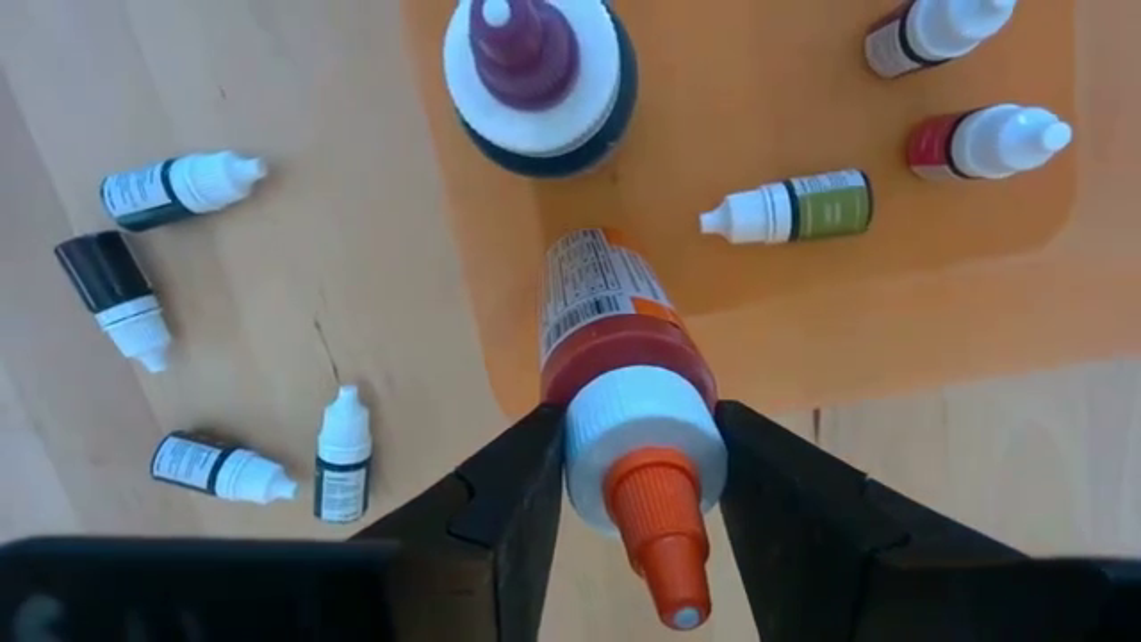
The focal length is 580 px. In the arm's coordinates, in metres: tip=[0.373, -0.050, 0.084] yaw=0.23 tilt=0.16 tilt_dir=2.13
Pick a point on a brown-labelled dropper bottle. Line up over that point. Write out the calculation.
Brown-labelled dropper bottle: pixel (97, 259)
Spot straight below the gripper: (629, 427)
Gap right in the image ≈ -0.168 m
Gap up in the image ≈ 0.027 m
Image right, in the arm's axes = (cos(yaw), sin(yaw)) = (cos(0.23), sin(0.23)) = (0.974, 0.228)
Image up, in the arm's axes = (-sin(yaw), cos(yaw)) = (-0.228, 0.974)
Move = gap right * image right + gap up * image up = -0.168 * (0.974, 0.228) + 0.027 * (-0.228, 0.974) = (-0.170, -0.012) m
New position = tip + move = (0.373, -0.050) + (-0.170, -0.012) = (0.203, -0.062) m
Distance to move = sqrt((-0.170)^2 + (-0.012)^2) = 0.170 m
Lined up before the move (within 0.02 m)? 0.170 >= 0.02, so no
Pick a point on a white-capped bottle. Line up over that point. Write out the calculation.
White-capped bottle: pixel (346, 437)
Spot straight below the gripper: (629, 427)
Gap right in the image ≈ -0.092 m
Gap up in the image ≈ -0.034 m
Image right, in the arm's axes = (cos(yaw), sin(yaw)) = (cos(0.23), sin(0.23)) = (0.974, 0.228)
Image up, in the arm's axes = (-sin(yaw), cos(yaw)) = (-0.228, 0.974)
Move = gap right * image right + gap up * image up = -0.092 * (0.974, 0.228) + (-0.034) * (-0.228, 0.974) = (-0.082, -0.054) m
New position = tip + move = (0.373, -0.050) + (-0.082, -0.054) = (0.291, -0.104) m
Distance to move = sqrt((-0.082)^2 + (-0.054)^2) = 0.098 m
Lined up before the move (within 0.02 m)? 0.098 >= 0.02, so no
